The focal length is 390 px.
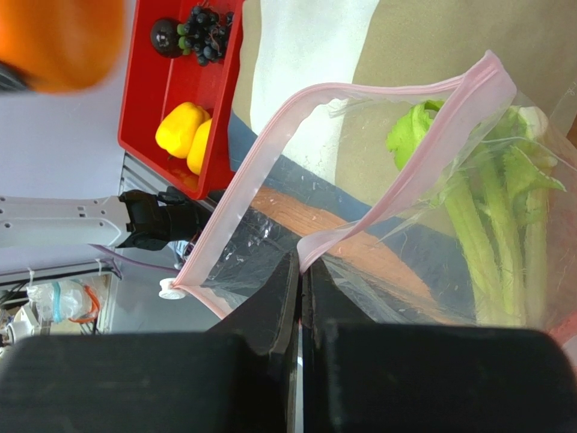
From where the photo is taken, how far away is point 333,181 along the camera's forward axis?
335mm

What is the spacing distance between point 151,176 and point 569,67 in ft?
2.404

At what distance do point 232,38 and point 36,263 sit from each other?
0.673 m

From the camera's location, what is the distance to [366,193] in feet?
1.030

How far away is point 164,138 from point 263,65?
1.037 feet

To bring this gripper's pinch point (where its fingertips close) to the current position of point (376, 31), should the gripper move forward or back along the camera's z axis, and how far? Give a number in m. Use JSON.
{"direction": "forward", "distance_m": 0.119}

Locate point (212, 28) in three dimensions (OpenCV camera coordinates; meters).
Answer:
(-0.117, -0.289, 0.595)

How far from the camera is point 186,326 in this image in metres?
0.756

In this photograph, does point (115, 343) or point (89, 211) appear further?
point (89, 211)

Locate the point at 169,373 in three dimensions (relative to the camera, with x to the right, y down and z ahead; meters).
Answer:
(-0.010, 0.013, 0.032)

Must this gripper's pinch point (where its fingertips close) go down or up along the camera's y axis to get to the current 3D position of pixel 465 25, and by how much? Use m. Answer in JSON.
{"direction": "up", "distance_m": 0.136}

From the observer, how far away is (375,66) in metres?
0.273

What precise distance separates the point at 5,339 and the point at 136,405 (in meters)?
1.708

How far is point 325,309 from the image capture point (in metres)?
0.090

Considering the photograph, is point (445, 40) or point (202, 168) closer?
point (445, 40)

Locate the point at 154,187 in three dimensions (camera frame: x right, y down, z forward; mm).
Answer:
(-276, -60, 807)

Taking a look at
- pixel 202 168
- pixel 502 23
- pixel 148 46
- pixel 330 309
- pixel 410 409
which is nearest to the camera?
pixel 410 409

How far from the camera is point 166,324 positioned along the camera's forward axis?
2.649 ft

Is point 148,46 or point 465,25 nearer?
point 465,25

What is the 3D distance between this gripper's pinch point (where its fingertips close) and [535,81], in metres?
0.218

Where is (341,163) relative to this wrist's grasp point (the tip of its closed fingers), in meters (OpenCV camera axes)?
(0.040, -0.061, 0.170)

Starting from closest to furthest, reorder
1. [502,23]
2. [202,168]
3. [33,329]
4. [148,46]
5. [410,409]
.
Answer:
1. [410,409]
2. [502,23]
3. [202,168]
4. [148,46]
5. [33,329]

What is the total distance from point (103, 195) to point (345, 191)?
2.406ft

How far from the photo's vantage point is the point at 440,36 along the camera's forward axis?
24.4cm

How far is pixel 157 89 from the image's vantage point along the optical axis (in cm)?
74.4

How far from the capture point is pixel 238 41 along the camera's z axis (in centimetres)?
50.4

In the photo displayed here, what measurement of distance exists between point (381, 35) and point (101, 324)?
3.418 feet
